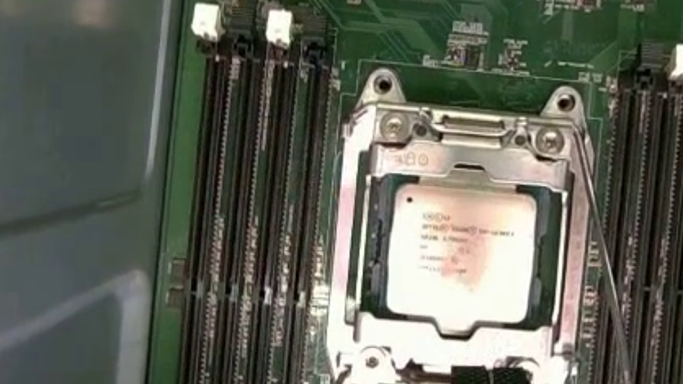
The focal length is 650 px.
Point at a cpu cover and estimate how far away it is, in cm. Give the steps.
Position in the image: (468, 144)
Opposite edges: (335, 235), (586, 258)
Size in the image = √((586 − 335)² + (258 − 235)²) = 252 px
Actual size ≈ 7.6 cm
Depth = focal length × actual size ÷ size in the image = 650 × 7.6 ÷ 252 = 19.6 cm
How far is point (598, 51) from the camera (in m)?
0.199
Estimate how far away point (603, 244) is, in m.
0.197
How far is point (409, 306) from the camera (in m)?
0.189
